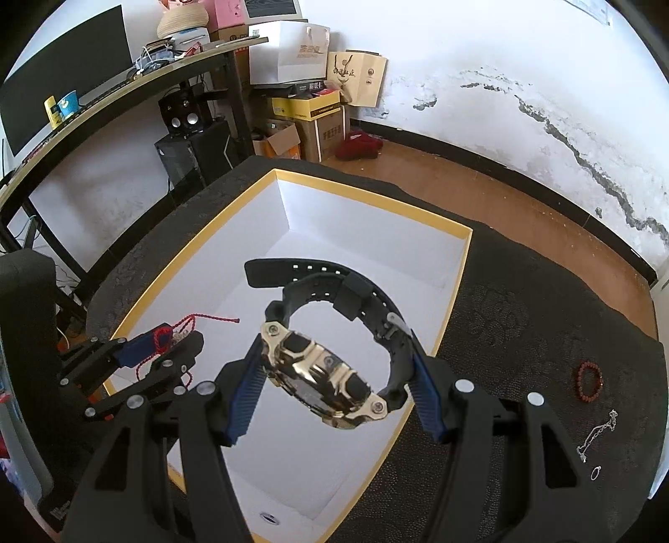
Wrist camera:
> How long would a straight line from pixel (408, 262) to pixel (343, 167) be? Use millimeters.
1142
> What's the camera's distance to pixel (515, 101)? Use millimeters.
833
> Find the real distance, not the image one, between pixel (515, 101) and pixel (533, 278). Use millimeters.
1196
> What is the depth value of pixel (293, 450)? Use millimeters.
204
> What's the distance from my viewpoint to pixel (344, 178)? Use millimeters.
470
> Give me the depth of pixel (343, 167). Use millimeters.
1289
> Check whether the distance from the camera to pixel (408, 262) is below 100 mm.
No.
